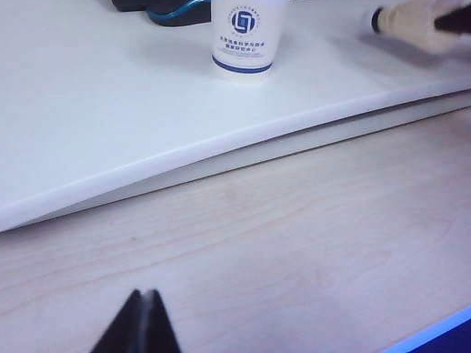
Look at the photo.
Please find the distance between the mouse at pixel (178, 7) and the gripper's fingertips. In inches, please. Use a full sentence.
The Euclidean distance from the gripper fingertips to the mouse at pixel (178, 7) is 15.9 in.
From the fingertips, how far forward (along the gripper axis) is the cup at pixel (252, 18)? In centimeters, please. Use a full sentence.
The forward distance from the fingertips along the gripper's axis to the cup at pixel (252, 18) is 26.0 cm.
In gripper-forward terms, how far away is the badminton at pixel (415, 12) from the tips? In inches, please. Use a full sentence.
Measured along the approach axis, the fingertips are short of the badminton at pixel (415, 12) by 13.1 in.
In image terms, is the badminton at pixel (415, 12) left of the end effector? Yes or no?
no
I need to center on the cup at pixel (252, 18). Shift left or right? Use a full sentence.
The cup at pixel (252, 18) lies to the gripper's right.
